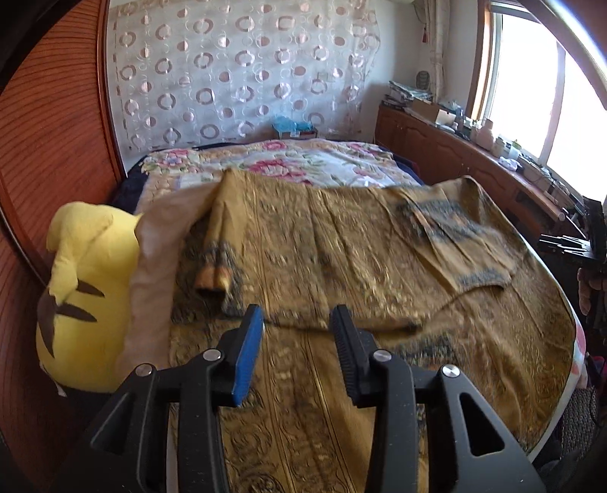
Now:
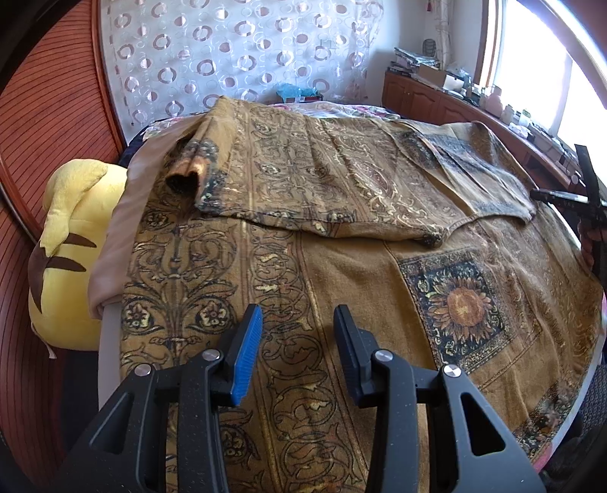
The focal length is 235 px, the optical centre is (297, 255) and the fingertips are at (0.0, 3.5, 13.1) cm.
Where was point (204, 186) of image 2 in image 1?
[228, 294]
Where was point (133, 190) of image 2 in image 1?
[151, 267]
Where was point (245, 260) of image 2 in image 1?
[266, 355]
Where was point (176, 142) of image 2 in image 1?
[190, 222]
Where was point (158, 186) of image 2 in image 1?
[180, 279]
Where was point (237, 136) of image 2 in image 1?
[248, 223]
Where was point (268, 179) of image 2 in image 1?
[278, 271]
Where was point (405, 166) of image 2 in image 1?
[397, 245]
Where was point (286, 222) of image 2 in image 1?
[297, 322]
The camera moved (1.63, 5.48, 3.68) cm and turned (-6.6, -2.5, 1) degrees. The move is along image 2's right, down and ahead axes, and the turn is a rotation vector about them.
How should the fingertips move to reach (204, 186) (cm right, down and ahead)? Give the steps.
Match in image 1: (228, 294)
Lens distortion: too large to triangulate
Depth by eye ≈ 14.1 cm
Right of the camera ≈ -6.1 cm
Down from the camera ≈ -4.5 cm
From the fingertips = (right, down, depth) - fingertips = (-6.1, -4.5, 14.1) - (0.0, 3.5, 13.1) = (-6.1, -8.0, 1.0) cm
Between the fingers? no
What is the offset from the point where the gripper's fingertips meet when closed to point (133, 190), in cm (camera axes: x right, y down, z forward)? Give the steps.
Match in image 1: (151, 267)
Lens distortion: too large to triangulate
Depth by eye ≈ 18.2 cm
Right of the camera ≈ -16.0 cm
Down from the camera ≈ -6.3 cm
From the fingertips = (right, down, depth) - fingertips = (-16.0, -6.3, 18.2) - (0.0, 3.5, 13.1) = (-16.0, -9.8, 5.1) cm
Between the fingers? no
